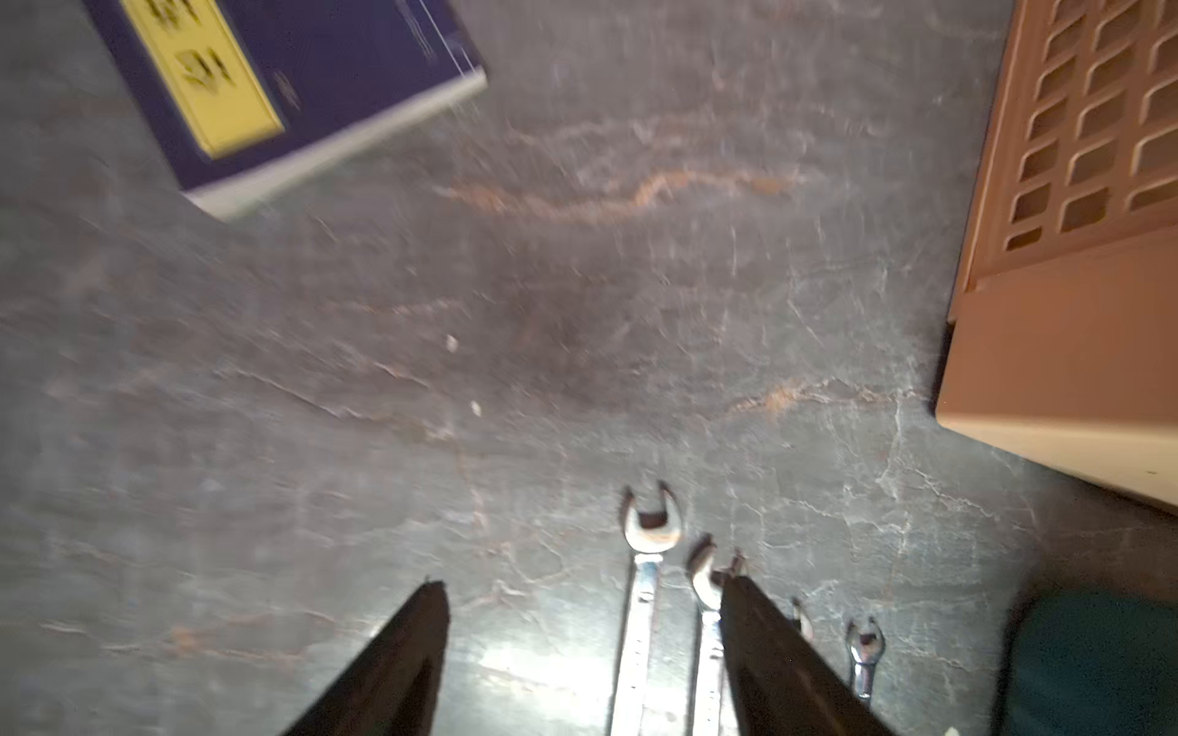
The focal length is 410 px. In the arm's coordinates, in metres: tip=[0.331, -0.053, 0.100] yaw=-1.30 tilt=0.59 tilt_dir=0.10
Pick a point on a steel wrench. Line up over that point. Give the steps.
Steel wrench: at (652, 540)
Going straight down, the gripper lands at: (563, 509)
Offset right in the picture ≈ 0.041 m
Offset up in the picture ≈ -0.014 m
Picture right, in the arm's axes = (cos(yaw), sin(yaw)) = (cos(-1.30), sin(-1.30)) = (0.267, -0.964)
Picture up, in the arm's axes = (-sin(yaw), cos(yaw)) = (0.964, 0.267)
Move = offset right × picture right + offset up × picture up = 0.041 × (0.267, -0.964) + (-0.014) × (0.964, 0.267) = (-0.003, -0.043) m
Goal = tip + move = (0.331, -0.053) + (-0.003, -0.043) = (0.328, -0.096) m
Length of the move = √((-0.003)² + (-0.043)²) = 0.043 m
Lined up already (within 0.02 m)? 0.043 ≥ 0.02, so no
